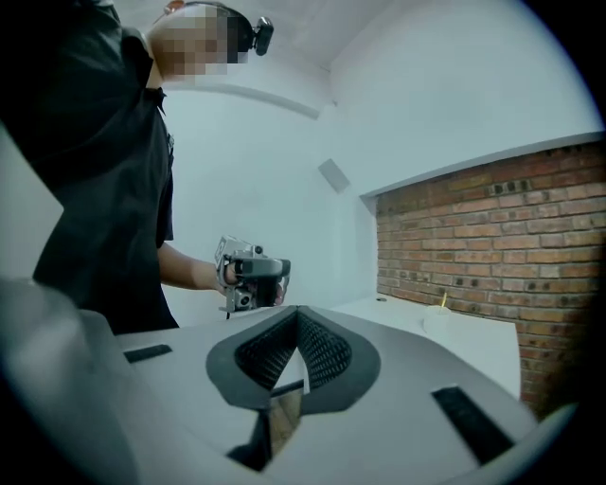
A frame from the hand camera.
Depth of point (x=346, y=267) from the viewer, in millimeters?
About 901 millimeters
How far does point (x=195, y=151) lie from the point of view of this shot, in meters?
About 0.626 meters
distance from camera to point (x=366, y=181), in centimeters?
About 84.3 centimeters
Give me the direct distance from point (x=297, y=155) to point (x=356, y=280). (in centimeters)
About 92.0 centimeters
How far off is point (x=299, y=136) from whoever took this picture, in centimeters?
About 91.2 centimeters
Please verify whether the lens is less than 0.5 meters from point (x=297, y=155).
No
